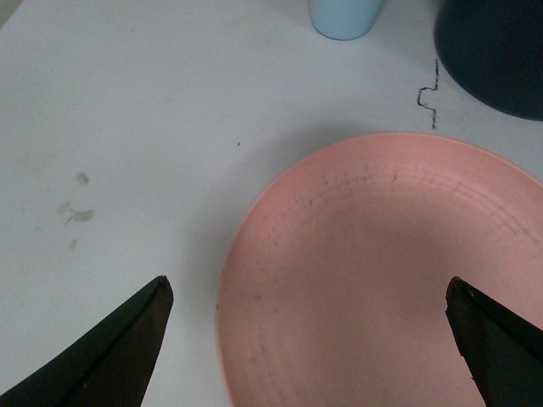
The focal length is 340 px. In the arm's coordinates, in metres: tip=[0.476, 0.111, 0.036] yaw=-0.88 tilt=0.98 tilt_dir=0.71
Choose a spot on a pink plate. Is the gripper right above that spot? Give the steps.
Pink plate: pixel (345, 254)
Going straight down, the gripper lands at: (287, 326)
Offset right in the picture ~ 0.036 m
Offset up in the picture ~ 0.044 m
Picture right, in the arm's axes = (cos(yaw), sin(yaw)) = (cos(-0.88), sin(-0.88)) = (0.637, -0.771)
Picture up, in the arm's axes = (-sin(yaw), cos(yaw)) = (0.771, 0.637)
Move = offset right * picture right + offset up * picture up = 0.036 * (0.637, -0.771) + 0.044 * (0.771, 0.637) = (0.057, 0.000) m
Goal = tip + move = (0.476, 0.111) + (0.057, 0.000) = (0.533, 0.111) m
Distance to move = sqrt(0.057**2 + 0.000**2) = 0.057 m
Lined up (within 0.02 m)? 0.057 >= 0.02, so no
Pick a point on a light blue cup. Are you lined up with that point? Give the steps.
Light blue cup: pixel (338, 19)
Going straight down, the gripper lands at: (287, 326)
Offset right in the picture ~ 0.040 m
Offset up in the picture ~ 0.225 m
Picture right, in the arm's axes = (cos(yaw), sin(yaw)) = (cos(-0.88), sin(-0.88)) = (0.637, -0.771)
Picture up, in the arm's axes = (-sin(yaw), cos(yaw)) = (0.771, 0.637)
Move = offset right * picture right + offset up * picture up = 0.040 * (0.637, -0.771) + 0.225 * (0.771, 0.637) = (0.199, 0.112) m
Goal = tip + move = (0.476, 0.111) + (0.199, 0.112) = (0.675, 0.223) m
Distance to move = sqrt(0.199**2 + 0.112**2) = 0.228 m
Lined up (within 0.02 m)? 0.228 >= 0.02, so no
